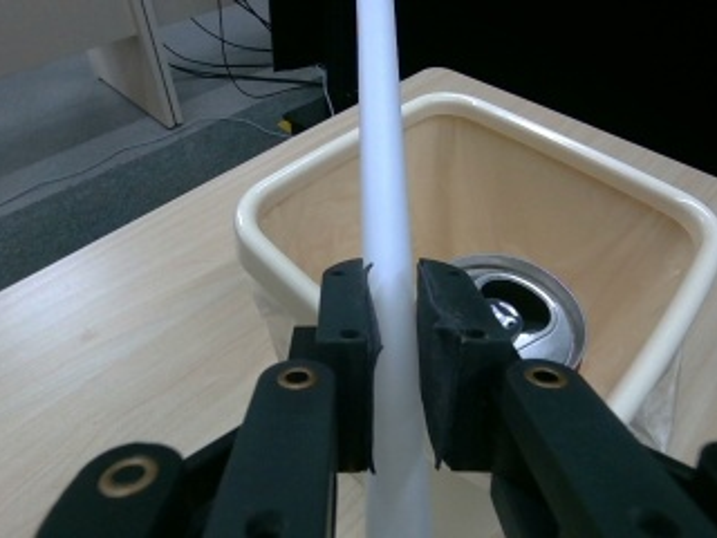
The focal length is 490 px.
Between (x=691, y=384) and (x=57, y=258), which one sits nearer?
(x=691, y=384)

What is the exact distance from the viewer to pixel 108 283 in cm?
36.2

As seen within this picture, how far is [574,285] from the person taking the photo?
0.895ft

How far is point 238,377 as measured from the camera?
312 mm

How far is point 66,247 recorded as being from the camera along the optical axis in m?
1.28

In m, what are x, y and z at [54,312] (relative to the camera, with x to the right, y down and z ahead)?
(-0.217, 0.031, 0.343)

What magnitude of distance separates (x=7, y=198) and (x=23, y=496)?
4.805 ft

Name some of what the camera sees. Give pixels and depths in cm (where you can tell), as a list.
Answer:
- long white stick (386,202)
- cream square bin (659,366): 15.5 cm

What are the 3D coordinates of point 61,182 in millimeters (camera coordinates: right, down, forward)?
(-901, -262, 1459)

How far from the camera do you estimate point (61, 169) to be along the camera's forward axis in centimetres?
150.4

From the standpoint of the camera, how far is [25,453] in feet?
0.90

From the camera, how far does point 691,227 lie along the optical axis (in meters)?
0.21

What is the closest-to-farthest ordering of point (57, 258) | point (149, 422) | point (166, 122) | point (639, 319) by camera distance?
point (639, 319) < point (149, 422) < point (57, 258) < point (166, 122)

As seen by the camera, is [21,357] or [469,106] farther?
[21,357]

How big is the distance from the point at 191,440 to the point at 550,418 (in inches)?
10.49

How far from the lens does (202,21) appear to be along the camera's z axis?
7.193ft

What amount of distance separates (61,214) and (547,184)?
4.791ft

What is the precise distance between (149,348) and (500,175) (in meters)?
0.25
